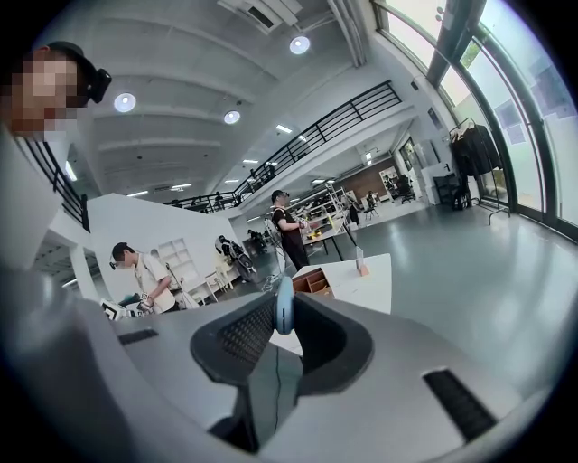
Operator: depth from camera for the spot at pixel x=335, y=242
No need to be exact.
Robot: approx. 1.9 m
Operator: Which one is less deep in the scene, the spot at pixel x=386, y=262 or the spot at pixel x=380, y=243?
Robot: the spot at pixel x=386, y=262
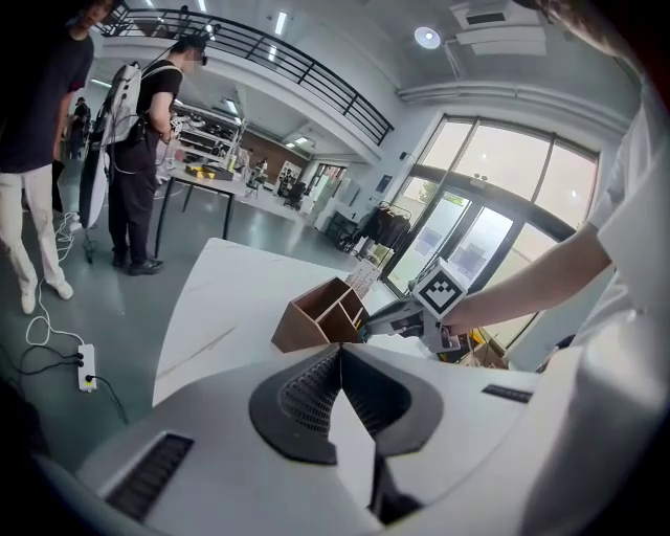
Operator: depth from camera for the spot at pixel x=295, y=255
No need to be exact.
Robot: approx. 2.4 m
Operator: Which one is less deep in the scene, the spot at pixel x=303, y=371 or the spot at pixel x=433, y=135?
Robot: the spot at pixel x=303, y=371
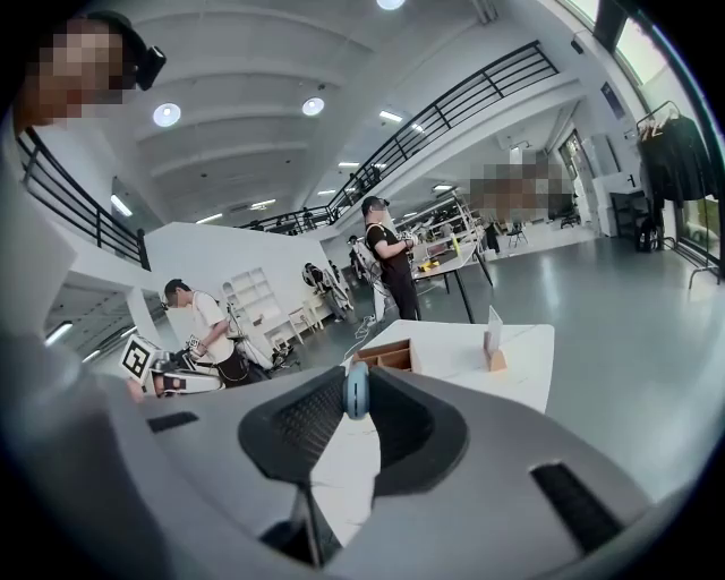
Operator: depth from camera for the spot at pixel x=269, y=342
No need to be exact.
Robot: approx. 3.4 m
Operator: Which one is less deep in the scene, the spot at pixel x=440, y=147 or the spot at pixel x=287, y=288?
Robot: the spot at pixel x=440, y=147
